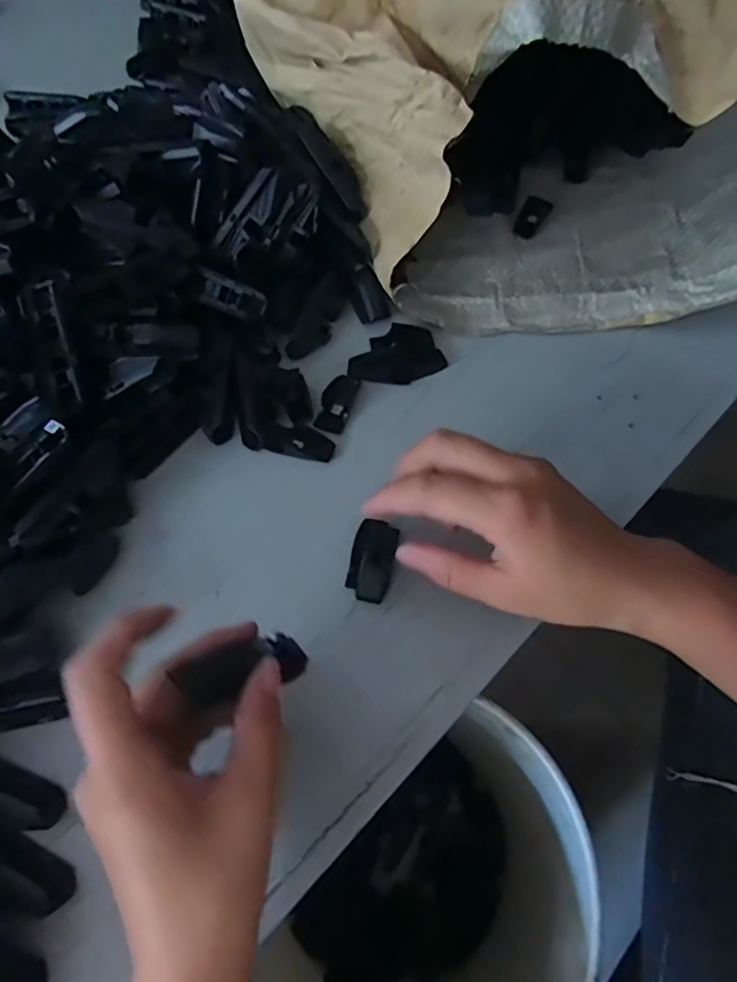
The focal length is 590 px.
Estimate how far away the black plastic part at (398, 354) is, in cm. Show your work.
Edge pixels: (348, 362), (448, 362)
Real size ≈ 6.6 cm
Size in pixels = 448 - 348 = 100 px
Depth = focal length · real size / size in pixels = 590 · 6.6 / 100 = 38.9 cm
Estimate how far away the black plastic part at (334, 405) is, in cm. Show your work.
Edge pixels: (347, 375), (326, 432)
Real size ≈ 3.9 cm
Size in pixels = √((347 - 326)² + (432 - 375)²) = 61 px
Depth = focal length · real size / size in pixels = 590 · 3.9 / 61 = 37.7 cm
